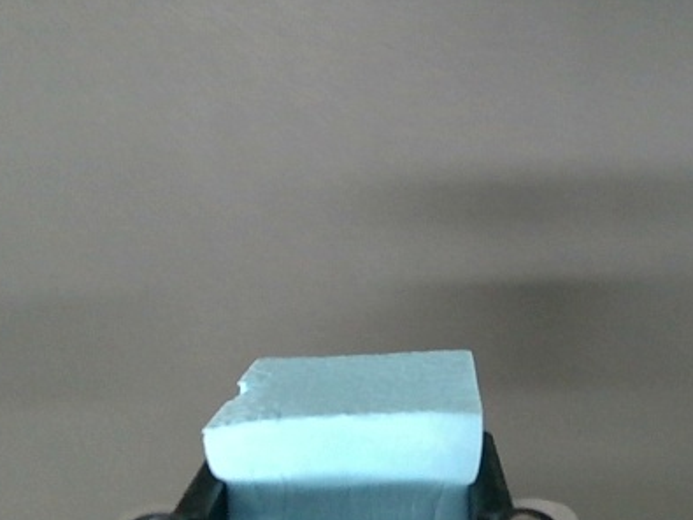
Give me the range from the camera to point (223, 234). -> approx. 41.1 centimetres
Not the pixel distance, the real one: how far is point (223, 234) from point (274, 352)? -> approx. 8.0 centimetres
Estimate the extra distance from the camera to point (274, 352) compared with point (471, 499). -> approx. 29.8 centimetres
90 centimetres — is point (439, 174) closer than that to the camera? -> yes
